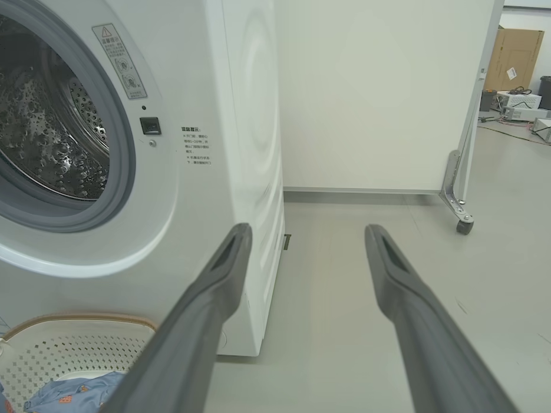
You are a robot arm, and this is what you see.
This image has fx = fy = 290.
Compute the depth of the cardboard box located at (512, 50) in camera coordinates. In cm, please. Roughly 274.6cm.
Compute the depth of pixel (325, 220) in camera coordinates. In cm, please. Roughly 107.4cm.
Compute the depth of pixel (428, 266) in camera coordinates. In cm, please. Roughly 80.1cm.
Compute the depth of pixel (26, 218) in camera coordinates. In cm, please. Roughly 43.9cm.
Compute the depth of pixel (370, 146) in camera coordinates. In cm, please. Roughly 102.4cm.
